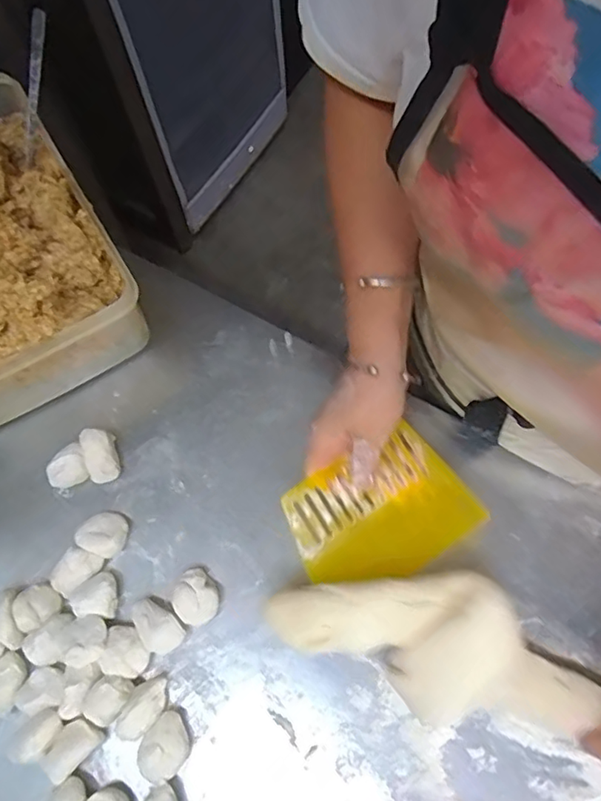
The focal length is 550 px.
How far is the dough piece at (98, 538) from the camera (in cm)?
46.6
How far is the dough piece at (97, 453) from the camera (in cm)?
48.8
